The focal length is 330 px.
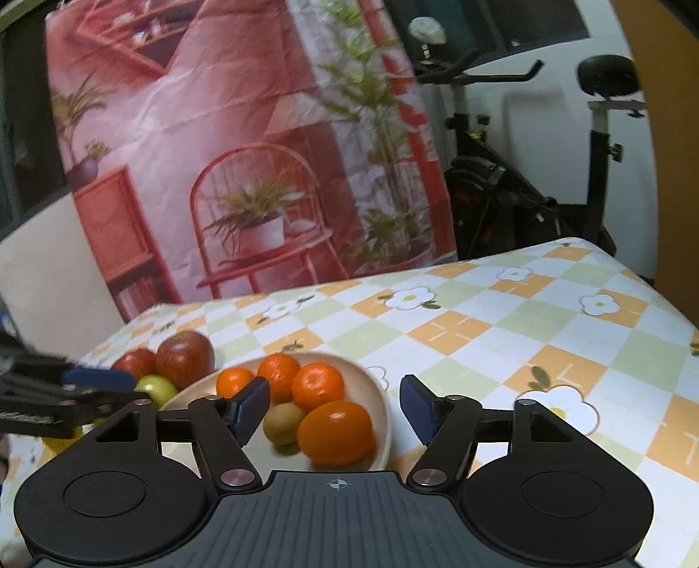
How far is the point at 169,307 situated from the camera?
2.182 feet

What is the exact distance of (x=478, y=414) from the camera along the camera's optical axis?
0.265 feet

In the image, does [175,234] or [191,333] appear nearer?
[191,333]

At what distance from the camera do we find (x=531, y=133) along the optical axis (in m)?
1.02

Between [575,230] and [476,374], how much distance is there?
89.9 cm

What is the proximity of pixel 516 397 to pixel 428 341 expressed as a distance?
103 mm

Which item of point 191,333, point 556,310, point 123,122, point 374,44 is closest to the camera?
point 556,310

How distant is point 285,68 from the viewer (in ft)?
2.76

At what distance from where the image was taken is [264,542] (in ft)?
0.13

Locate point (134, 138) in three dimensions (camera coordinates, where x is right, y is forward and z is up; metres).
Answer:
(-0.597, 0.738, 0.496)

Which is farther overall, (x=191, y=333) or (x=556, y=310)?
(x=191, y=333)

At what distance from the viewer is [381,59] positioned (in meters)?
0.94

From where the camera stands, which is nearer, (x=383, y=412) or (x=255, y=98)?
(x=383, y=412)

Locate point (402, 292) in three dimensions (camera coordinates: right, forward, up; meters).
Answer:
(0.077, 0.377, 0.015)

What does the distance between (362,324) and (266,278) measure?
2.446 ft

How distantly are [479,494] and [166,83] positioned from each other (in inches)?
44.06

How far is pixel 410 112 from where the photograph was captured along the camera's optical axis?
103.9cm

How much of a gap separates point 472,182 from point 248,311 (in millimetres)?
1036

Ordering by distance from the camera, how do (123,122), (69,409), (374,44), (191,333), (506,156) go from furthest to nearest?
(506,156)
(374,44)
(123,122)
(191,333)
(69,409)

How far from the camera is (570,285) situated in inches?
10.35

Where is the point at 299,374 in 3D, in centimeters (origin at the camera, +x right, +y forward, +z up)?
(-2.5, 22.1, -4.8)

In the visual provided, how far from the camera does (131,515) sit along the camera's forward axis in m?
0.04

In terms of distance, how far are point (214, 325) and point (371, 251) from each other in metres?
0.77
